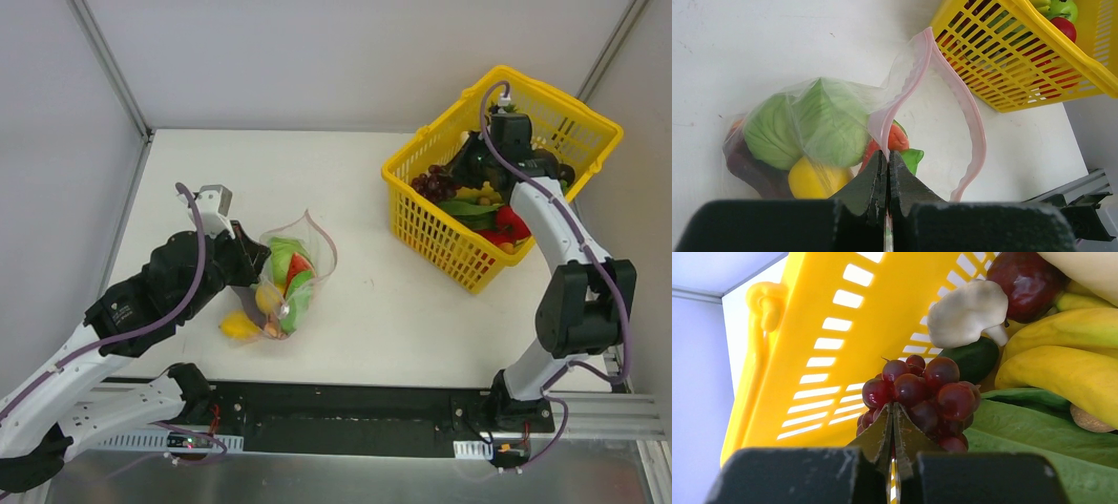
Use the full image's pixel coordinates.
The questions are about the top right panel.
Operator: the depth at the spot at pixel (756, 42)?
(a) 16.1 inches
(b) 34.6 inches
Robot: (a)
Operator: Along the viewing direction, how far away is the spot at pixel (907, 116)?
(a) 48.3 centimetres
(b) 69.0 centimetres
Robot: (a)
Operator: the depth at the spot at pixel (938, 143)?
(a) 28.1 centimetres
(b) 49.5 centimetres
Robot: (b)
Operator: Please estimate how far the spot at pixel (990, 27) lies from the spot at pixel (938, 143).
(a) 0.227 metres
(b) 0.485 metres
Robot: (a)
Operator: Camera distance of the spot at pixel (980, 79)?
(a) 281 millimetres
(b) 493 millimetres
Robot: (b)
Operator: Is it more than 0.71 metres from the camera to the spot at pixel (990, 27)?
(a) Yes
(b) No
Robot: (b)
